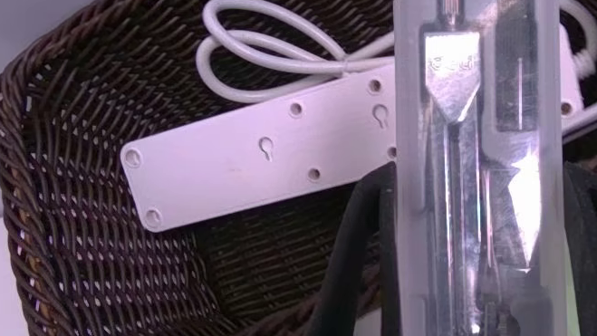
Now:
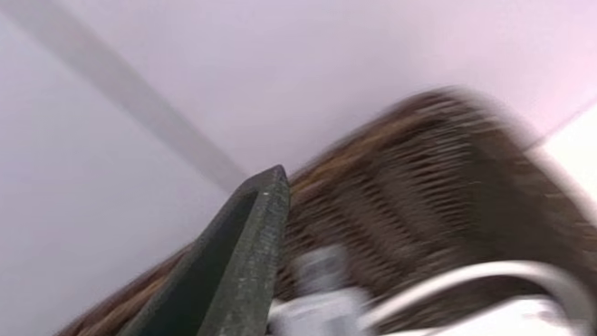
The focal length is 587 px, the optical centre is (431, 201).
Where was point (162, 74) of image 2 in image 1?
out of view
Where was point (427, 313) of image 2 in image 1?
hidden
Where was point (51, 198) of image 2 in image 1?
out of view
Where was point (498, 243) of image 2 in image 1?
out of view
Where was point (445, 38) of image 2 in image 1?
out of view
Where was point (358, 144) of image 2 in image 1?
out of view
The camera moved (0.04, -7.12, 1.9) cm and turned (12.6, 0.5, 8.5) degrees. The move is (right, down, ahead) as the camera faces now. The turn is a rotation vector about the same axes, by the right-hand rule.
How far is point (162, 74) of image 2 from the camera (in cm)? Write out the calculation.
Same point in image 1: out of view, so can't triangulate
Depth by eye ~ 21.6 cm
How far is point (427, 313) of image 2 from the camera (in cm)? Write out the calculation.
Same point in image 1: hidden, so can't triangulate
Depth by eye ~ 33.2 cm
